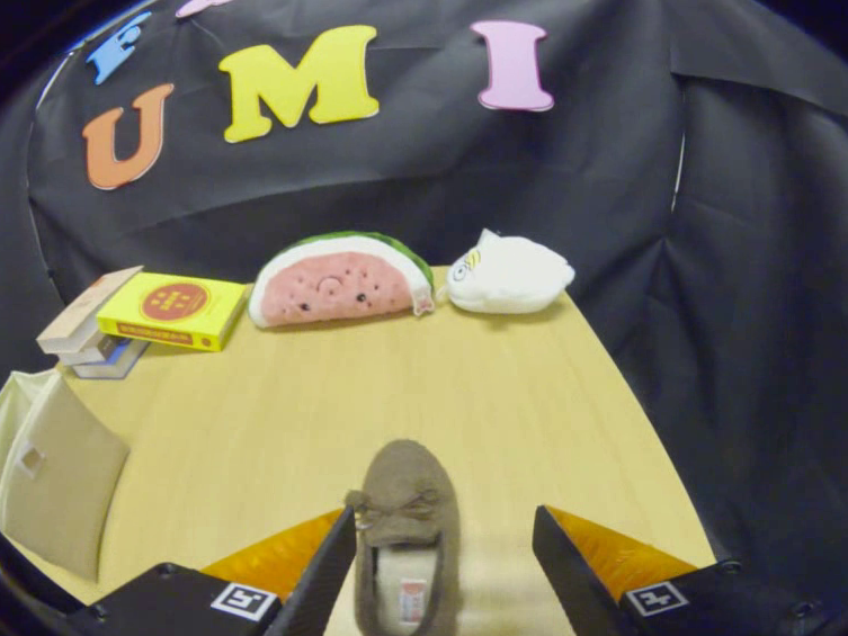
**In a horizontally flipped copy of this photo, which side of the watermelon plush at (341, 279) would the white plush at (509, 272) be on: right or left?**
left

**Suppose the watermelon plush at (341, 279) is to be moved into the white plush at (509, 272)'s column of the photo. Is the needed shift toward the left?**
no

